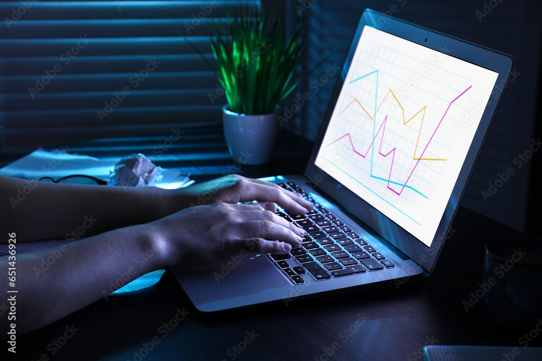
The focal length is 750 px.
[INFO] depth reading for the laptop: 92 centimeters
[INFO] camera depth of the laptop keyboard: 86 centimeters
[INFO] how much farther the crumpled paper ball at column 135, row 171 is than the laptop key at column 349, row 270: 23 centimeters
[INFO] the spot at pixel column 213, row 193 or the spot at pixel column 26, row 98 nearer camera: the spot at pixel column 213, row 193
